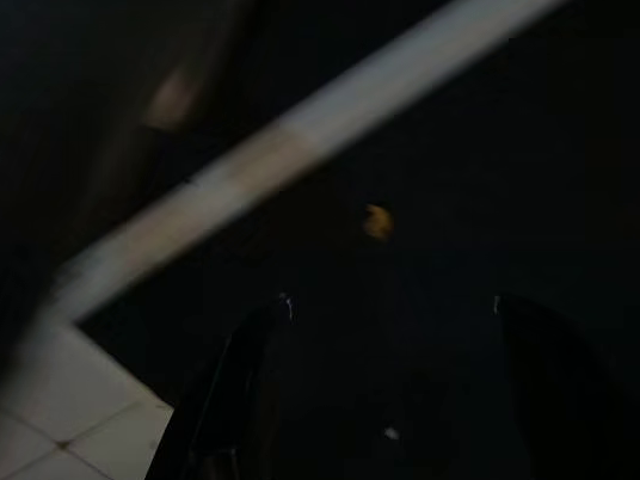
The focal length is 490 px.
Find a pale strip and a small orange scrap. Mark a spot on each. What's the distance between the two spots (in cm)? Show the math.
Pale strip: at (320, 142), depth ≈ 42.5 cm
Small orange scrap: at (379, 220), depth ≈ 45.2 cm
Gap in the image plane ≈ 8.5 cm
Depth gap = 45.2 − 42.5 = 2.7 cm
Total distance = √(gap in the image plane² + depth gap²) = √(8.5² + 2.7²) = 8.9 cm
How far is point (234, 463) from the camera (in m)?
0.069
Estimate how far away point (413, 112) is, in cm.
42.8
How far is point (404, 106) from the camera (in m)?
0.425
